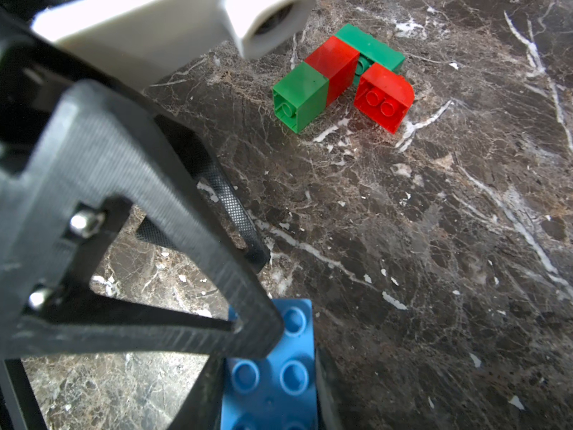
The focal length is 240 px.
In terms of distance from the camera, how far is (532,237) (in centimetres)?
19.6

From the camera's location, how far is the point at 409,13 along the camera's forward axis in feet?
0.914

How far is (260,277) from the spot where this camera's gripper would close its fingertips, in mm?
98

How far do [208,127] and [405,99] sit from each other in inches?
6.94

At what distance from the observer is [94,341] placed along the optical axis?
2.32 inches

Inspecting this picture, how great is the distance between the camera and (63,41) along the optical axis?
2.55 inches

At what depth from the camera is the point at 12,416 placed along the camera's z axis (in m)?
0.160

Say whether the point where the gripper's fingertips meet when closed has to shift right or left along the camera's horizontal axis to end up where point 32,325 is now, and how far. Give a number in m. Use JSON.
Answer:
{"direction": "left", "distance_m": 0.054}

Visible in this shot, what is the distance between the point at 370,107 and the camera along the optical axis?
0.746 feet

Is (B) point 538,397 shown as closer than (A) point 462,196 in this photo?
Yes

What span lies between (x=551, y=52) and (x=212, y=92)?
327 millimetres

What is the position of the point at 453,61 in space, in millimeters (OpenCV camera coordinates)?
(161, -140, 255)

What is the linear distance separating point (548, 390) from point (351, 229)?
0.149 meters

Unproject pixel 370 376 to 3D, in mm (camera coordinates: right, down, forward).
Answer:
(56, 103, 167)

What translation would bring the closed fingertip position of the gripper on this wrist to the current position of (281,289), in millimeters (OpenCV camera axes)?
(3, 2, 93)

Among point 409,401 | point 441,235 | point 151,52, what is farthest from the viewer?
point 441,235

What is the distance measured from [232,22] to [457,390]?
22.7 cm

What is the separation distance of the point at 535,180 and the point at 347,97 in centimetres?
16.4

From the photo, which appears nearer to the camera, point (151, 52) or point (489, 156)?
point (151, 52)

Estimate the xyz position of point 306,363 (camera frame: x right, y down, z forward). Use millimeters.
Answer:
(6, 47, 81)

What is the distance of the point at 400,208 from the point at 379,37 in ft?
0.595

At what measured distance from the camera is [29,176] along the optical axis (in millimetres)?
43

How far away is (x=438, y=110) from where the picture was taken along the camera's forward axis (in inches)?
9.30

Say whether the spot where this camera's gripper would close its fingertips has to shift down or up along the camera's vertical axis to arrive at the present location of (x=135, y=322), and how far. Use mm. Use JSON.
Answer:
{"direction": "up", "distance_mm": 24}

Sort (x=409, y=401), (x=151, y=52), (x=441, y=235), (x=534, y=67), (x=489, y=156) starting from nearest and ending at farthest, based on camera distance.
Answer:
(x=151, y=52) → (x=409, y=401) → (x=441, y=235) → (x=489, y=156) → (x=534, y=67)

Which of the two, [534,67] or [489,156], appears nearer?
[489,156]

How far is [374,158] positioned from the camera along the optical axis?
0.222m
